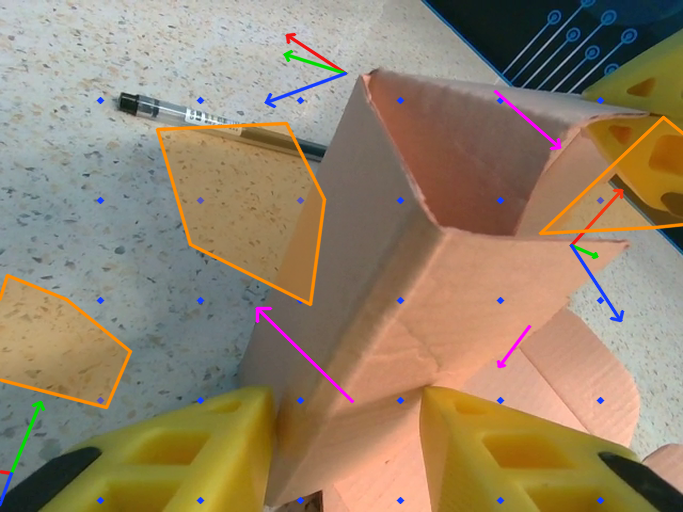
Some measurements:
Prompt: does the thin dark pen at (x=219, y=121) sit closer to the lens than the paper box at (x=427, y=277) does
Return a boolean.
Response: false

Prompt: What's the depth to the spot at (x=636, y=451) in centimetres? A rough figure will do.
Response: 23 cm

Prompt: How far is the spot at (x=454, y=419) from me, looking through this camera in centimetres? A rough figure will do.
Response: 7 cm

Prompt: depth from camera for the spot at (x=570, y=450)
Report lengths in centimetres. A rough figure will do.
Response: 6 cm

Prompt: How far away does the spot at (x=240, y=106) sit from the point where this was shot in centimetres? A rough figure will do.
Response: 22 cm

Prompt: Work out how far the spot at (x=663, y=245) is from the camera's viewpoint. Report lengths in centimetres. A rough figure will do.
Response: 52 cm

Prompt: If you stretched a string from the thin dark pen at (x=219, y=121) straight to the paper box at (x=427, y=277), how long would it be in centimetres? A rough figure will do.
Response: 16 cm

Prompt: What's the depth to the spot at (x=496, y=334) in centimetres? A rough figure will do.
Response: 9 cm

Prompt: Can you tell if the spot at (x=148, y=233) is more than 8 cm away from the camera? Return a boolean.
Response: true

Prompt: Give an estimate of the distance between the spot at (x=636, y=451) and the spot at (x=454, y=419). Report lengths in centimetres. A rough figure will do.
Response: 23 cm

